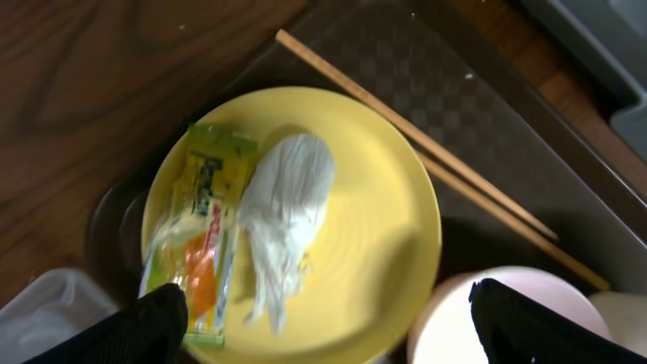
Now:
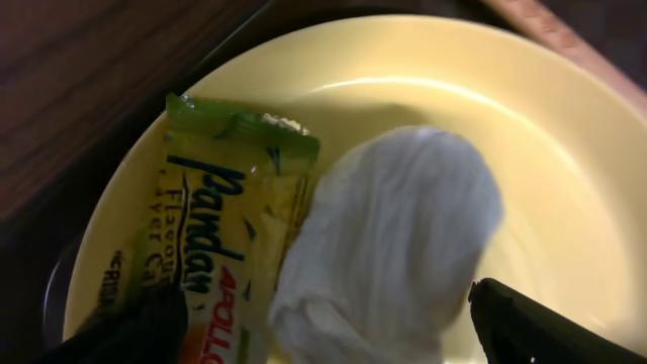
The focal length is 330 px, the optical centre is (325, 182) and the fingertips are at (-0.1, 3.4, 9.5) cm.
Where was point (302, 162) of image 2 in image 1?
[250, 153]
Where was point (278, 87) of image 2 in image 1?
[238, 119]
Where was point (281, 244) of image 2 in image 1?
[241, 189]
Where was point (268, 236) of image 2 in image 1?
[235, 187]
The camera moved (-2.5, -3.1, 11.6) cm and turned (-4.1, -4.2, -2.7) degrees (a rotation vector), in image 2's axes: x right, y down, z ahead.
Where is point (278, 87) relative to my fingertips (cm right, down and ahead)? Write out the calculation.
Match in image 1: (238, 119)
Lens distortion: small, but the parallax is too slight for a reliable depth
Depth by eye ~ 9.3 cm
Right of the camera = (x - centre x) * depth / focal length = (278 - 325) * 9.3 / 330 = -1.3 cm
Down from the camera = (y - centre y) * depth / focal length = (87 - 182) * 9.3 / 330 = -2.7 cm
Offset = (right, down, depth) - fingertips = (-1.3, -2.7, 9.3) - (-0.1, 3.4, 9.5) = (-1.2, -6.1, -0.2) cm
Between the fingers? no
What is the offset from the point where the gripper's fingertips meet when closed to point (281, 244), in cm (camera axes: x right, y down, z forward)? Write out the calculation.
Match in image 1: (241, 189)
Lens distortion: small
Corrected for the turn = (241, 189) rotated by (4.1, 4.2, 2.7) degrees = (267, 162)
Parallax in y = 162 - 244 = -82 px
Pixels from centre = 162 - 182 = -20 px
Depth = (focal length * move down - pixels from centre * move ahead) / parallax = (330 * (-3.1) - (-20) * 11.6) / (-82) = (-1023 - (-232)) / (-82) = -791 / (-82) = 9.6 cm
Right of the camera = (x - centre x) * depth / focal length = (281 - 325) * 9.6 / 330 = -1.3 cm
Down from the camera = (y - centre y) * depth / focal length = (244 - 182) * 9.6 / 330 = 1.8 cm
Offset = (right, down, depth) - fingertips = (-1.3, 1.8, 9.6) - (-0.1, 3.4, 9.5) = (-1.2, -1.6, 0.1) cm
Between the fingers? maybe
